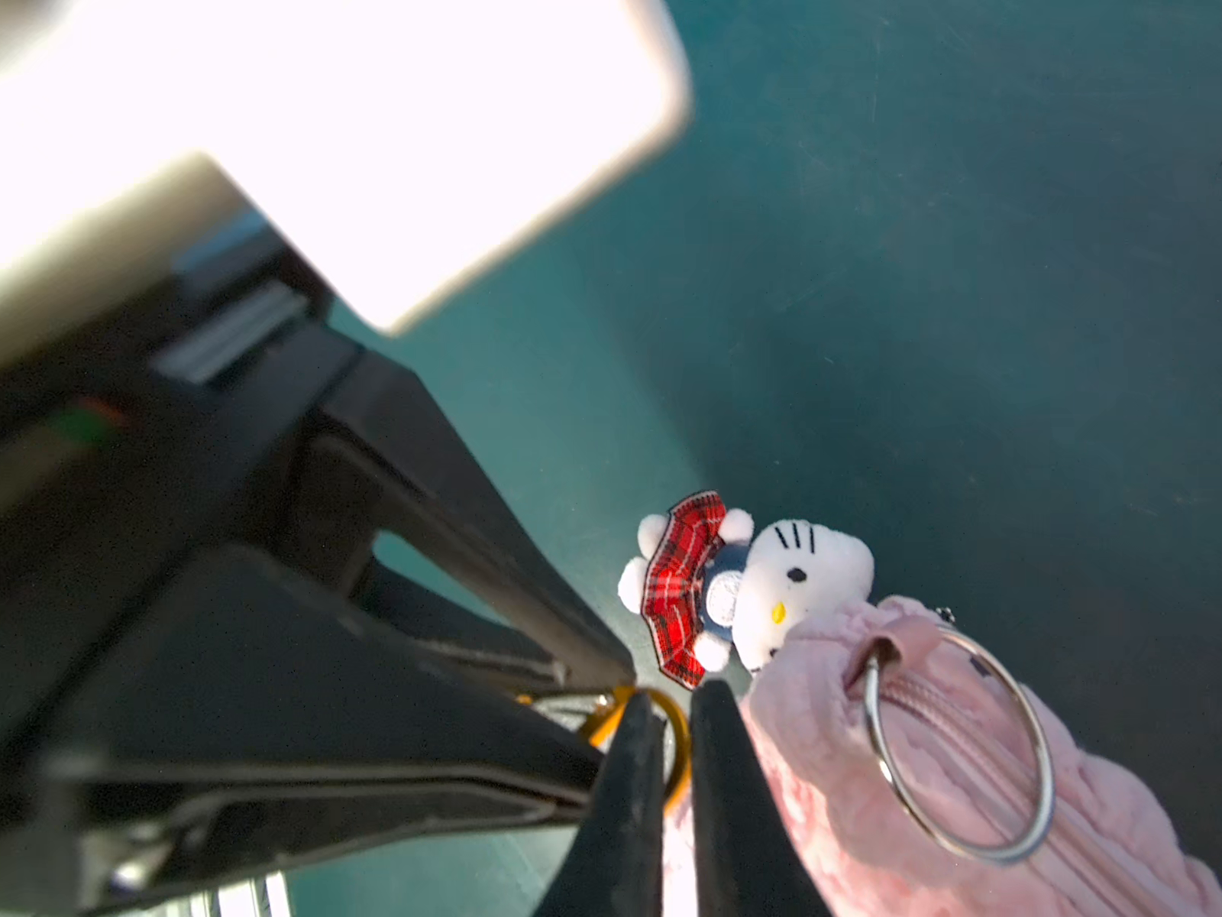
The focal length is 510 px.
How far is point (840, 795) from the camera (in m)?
0.127
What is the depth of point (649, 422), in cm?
24.7
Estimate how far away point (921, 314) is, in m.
0.220
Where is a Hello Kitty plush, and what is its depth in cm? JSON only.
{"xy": [717, 587], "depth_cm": 17.9}
